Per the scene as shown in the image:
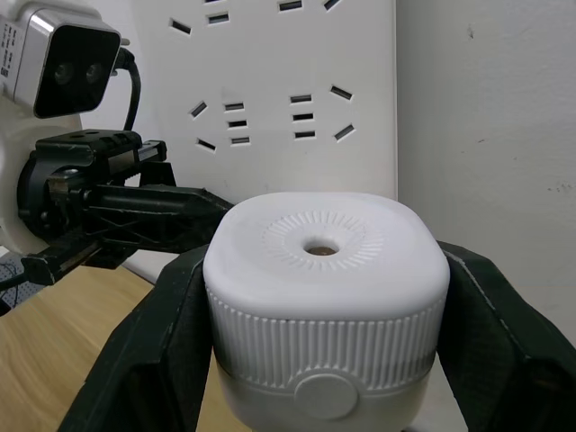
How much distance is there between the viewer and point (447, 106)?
147 mm

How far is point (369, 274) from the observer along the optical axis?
0.07 m

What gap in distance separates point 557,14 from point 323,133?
0.08 metres

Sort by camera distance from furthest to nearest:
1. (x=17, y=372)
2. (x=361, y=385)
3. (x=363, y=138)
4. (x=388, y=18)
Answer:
(x=17, y=372), (x=363, y=138), (x=388, y=18), (x=361, y=385)

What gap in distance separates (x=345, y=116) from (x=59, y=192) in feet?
0.36

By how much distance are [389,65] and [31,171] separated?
0.14 m

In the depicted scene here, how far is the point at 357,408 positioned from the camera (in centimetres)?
7.3

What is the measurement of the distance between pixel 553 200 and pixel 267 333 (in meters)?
0.14

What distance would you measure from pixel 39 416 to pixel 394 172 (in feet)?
1.40

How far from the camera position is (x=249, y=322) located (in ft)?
0.22

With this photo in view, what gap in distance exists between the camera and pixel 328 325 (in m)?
0.07

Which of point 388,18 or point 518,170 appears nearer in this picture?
point 388,18

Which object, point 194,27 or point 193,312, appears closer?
point 193,312

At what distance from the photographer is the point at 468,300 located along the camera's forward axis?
2.83 inches

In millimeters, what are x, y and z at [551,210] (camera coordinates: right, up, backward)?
(110, 2, -145)

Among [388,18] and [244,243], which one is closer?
[244,243]

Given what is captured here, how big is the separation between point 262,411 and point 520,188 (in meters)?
0.14

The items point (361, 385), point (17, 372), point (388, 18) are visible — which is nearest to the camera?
point (361, 385)

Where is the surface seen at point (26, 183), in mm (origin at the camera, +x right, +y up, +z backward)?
(-103, 13, -136)

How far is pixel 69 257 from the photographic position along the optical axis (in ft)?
0.43

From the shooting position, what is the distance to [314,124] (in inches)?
5.19

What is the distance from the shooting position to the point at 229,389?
3.15 inches

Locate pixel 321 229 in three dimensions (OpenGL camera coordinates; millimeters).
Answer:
(9, -4, -95)
